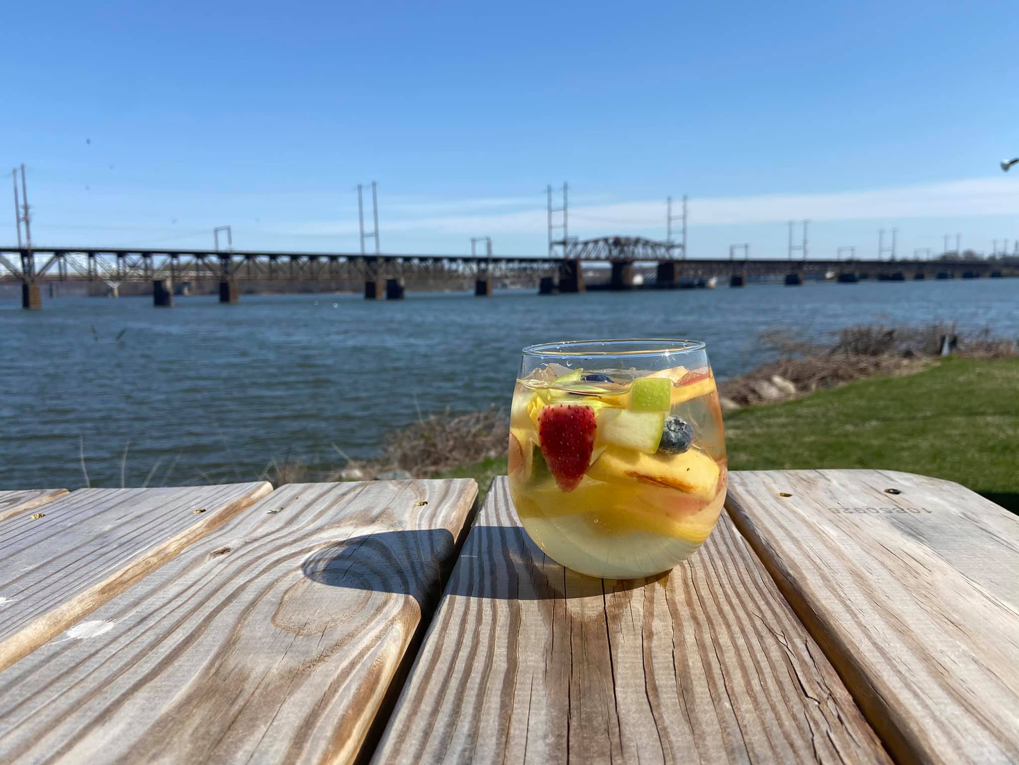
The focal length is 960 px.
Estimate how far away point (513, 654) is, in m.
0.40
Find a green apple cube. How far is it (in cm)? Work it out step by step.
Pixel: (631, 430)
Edges: (598, 424), (661, 433)
Span in the image = √((661 - 598)² + (433 - 424)²) = 64 px
True span ≈ 2.9 cm
Distance from the camera = focal length · true span / span in the image = 960 · 2.9 / 64 = 43.5 cm
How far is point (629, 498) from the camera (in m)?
0.45
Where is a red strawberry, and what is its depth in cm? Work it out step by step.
Pixel: (566, 442)
Edges: (565, 404), (568, 491)
Span in the image = √((568 - 565)² + (491 - 404)²) = 87 px
True span ≈ 4.0 cm
Distance from the camera = focal length · true span / span in the image = 960 · 4.0 / 87 = 44.1 cm
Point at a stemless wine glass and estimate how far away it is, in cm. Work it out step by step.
Pixel: (617, 452)
Edges: (606, 340), (629, 576)
Span in the image = √((629 - 606)² + (576 - 340)²) = 237 px
True span ≈ 11.3 cm
Distance from the camera = focal length · true span / span in the image = 960 · 11.3 / 237 = 45.8 cm
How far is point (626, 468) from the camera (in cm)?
44.2
